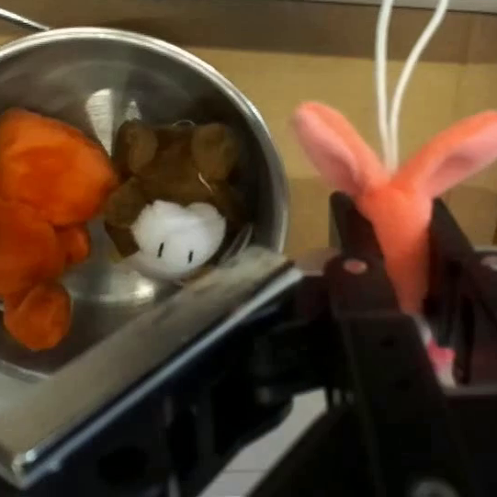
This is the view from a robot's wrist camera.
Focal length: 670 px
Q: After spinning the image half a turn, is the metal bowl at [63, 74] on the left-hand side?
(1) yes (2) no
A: (2)
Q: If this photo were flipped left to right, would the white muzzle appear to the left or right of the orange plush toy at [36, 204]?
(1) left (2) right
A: (1)
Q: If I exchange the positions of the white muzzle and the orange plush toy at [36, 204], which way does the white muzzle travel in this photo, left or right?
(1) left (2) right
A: (1)
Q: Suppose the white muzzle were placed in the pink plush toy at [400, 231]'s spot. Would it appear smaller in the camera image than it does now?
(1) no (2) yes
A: (1)
